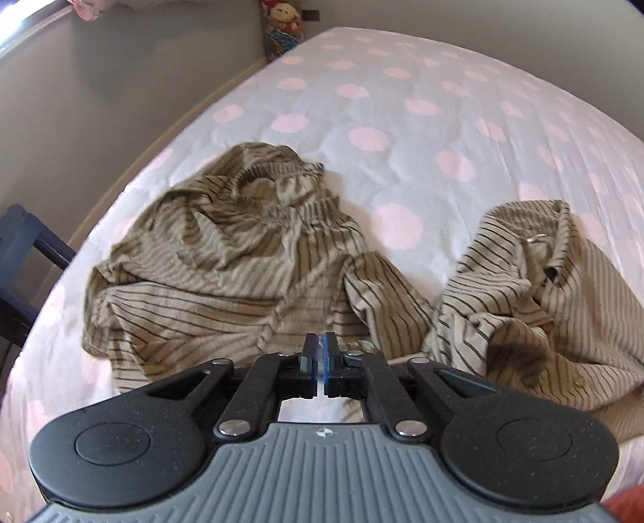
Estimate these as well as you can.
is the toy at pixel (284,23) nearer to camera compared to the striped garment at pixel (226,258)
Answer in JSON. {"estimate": false}
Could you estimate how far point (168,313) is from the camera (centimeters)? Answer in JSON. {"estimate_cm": 26.9}
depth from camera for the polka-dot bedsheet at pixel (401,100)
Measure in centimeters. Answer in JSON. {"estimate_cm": 51.7}
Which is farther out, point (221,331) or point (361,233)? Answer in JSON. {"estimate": "point (361,233)"}
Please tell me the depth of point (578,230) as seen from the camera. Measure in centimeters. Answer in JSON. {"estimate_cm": 33.8}
